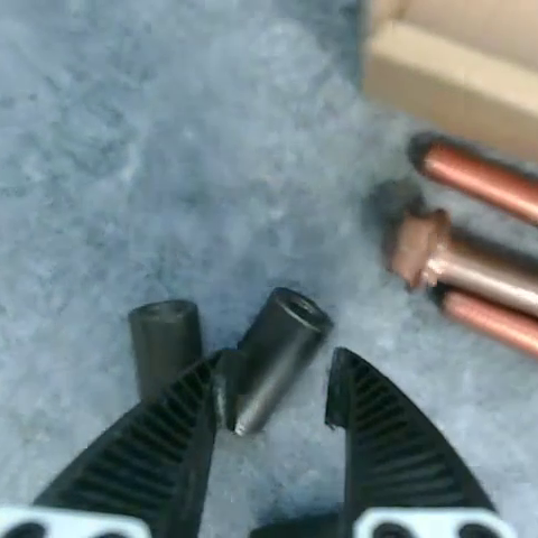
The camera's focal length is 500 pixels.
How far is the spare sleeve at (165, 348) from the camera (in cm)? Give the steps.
Actual size ≈ 1.7 cm
Opposite edges: (133, 353), (202, 343)
Size in the image = √((202 - 133)² + (353 - 343)²) = 70 px
Distance = focal length × actual size / size in the image = 500 × 1.7 / 70 = 12.1 cm
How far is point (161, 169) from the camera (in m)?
0.131
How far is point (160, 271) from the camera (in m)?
0.136
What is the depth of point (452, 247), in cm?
11.4
